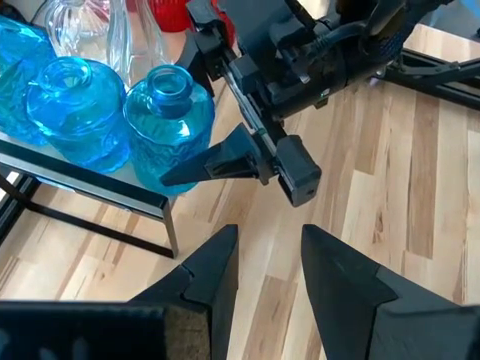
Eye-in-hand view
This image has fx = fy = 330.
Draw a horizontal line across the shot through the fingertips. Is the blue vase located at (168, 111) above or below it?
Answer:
In the shot, the blue vase located at (168, 111) is above the fingertips.
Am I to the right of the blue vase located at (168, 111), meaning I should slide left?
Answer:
Yes
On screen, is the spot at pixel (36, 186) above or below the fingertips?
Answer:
In the image, the spot at pixel (36, 186) is above the fingertips.
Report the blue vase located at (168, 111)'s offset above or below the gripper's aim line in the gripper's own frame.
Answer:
The gripper should go 2.7cm up.
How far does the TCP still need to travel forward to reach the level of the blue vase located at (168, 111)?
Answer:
Looks like 11.7cm.
